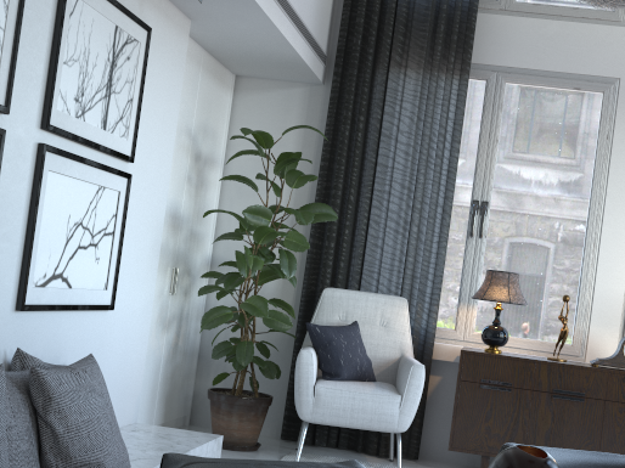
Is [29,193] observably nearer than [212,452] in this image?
Yes

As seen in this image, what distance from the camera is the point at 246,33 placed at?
4802mm

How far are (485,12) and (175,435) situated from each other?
278 cm

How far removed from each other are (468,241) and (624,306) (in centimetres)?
87

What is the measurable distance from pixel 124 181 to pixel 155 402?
1466mm

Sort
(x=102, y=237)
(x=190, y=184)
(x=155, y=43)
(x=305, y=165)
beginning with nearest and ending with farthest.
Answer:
(x=102, y=237) < (x=155, y=43) < (x=190, y=184) < (x=305, y=165)

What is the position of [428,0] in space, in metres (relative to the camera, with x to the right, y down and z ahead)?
(0.60, -1.20, 5.55)

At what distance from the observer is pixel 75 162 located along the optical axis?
3.65m

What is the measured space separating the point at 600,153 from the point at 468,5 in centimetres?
103

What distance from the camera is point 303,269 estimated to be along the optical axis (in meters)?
5.73

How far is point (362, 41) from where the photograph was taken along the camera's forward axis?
18.5 ft

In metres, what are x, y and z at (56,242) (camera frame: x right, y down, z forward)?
(-0.83, 0.03, 3.57)

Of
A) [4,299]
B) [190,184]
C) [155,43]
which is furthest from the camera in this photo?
[190,184]

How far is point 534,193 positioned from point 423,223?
0.60m

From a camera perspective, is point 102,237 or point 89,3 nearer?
point 89,3

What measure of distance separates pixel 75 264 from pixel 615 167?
297cm

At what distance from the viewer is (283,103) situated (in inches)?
229

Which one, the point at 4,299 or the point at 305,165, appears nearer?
the point at 4,299

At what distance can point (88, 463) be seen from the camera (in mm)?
3162

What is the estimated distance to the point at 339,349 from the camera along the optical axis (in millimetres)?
5028

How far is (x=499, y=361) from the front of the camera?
503cm

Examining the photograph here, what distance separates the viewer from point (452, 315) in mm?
5596

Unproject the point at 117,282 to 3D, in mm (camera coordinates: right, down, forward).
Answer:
(-738, 186, 4146)
